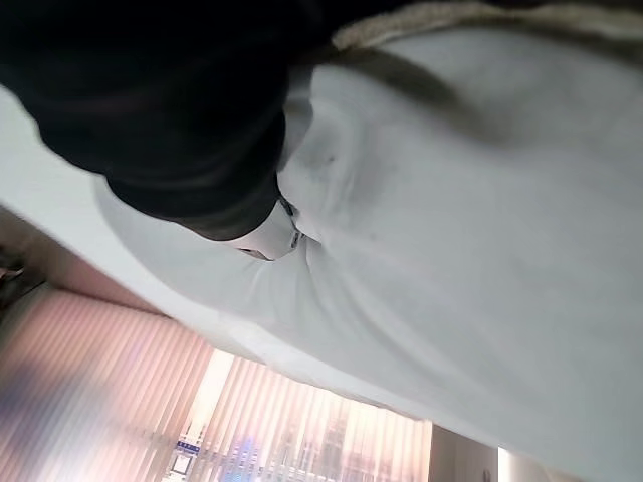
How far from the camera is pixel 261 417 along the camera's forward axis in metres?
1.62
